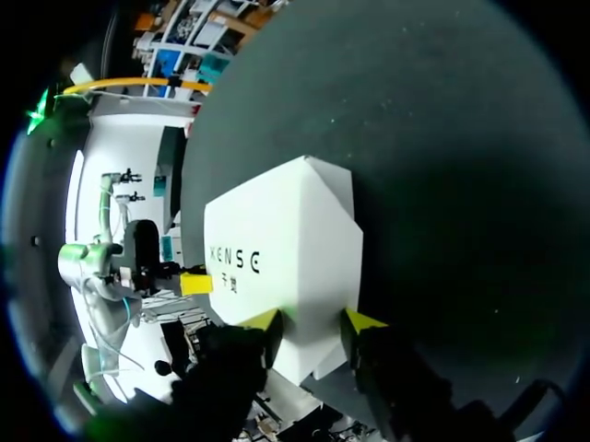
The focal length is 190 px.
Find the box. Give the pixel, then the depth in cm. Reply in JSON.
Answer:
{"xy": [277, 259], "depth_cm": 11.1}

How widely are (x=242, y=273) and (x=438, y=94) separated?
7.59 inches

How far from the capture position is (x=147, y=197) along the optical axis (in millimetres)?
2159

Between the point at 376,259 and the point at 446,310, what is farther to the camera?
the point at 376,259

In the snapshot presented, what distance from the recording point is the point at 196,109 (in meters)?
2.374

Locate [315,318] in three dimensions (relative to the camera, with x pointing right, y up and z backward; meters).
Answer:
(0.004, -0.045, -0.100)

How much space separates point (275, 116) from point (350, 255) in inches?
6.93

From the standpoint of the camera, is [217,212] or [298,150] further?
[217,212]

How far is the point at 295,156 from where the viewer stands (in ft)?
0.539

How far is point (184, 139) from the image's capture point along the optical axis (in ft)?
3.561

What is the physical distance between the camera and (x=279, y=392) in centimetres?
162.7

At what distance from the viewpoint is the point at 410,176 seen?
9.7 cm

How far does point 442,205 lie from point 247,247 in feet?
0.438

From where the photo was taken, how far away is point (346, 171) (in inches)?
4.71

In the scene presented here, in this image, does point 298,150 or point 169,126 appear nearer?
point 298,150

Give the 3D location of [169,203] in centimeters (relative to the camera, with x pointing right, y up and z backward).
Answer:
(-97.2, 22.4, -108.3)

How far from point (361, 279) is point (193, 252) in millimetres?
511

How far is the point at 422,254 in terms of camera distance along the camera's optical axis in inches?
3.75
